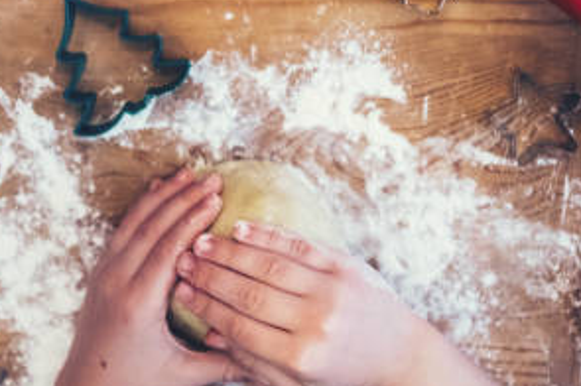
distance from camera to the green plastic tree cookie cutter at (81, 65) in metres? Around 0.558 metres
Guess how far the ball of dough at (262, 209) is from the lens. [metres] Around 0.535 metres
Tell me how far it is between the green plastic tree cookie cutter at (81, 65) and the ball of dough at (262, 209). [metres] Around 0.109 metres
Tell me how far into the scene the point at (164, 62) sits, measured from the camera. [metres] Around 0.557 metres
